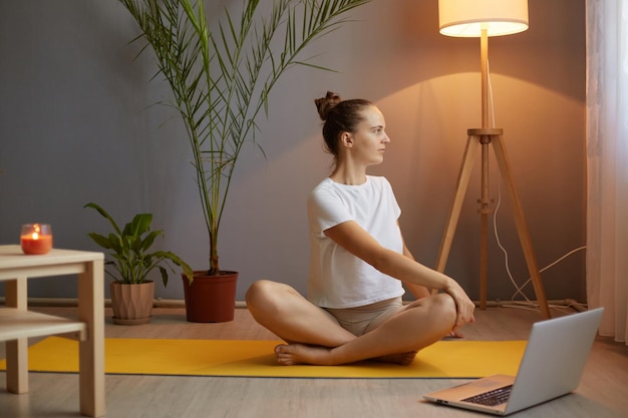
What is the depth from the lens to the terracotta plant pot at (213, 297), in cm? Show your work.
Edges: (184, 296), (235, 296)
Physical size across the view ≈ 22.4 cm
Size in pixels = 235 − 184 = 51 px
Focal length ≈ 890 px
Depth = focal length × physical size / size in pixels = 890 × 22.4 / 51 = 390.9 cm
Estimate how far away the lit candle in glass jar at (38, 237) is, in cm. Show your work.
Edges: (20, 239), (52, 239)
Physical size across the view ≈ 8.4 cm
Size in pixels = 52 − 20 = 32 px
Depth = focal length × physical size / size in pixels = 890 × 8.4 / 32 = 233.6 cm
